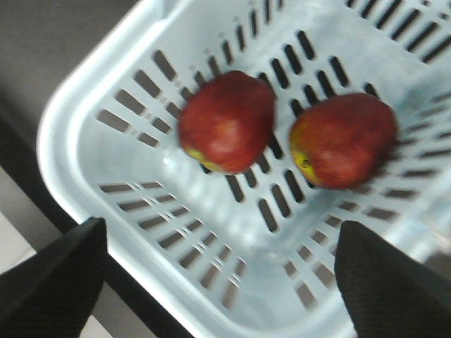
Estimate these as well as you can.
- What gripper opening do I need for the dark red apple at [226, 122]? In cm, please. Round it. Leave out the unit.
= 7
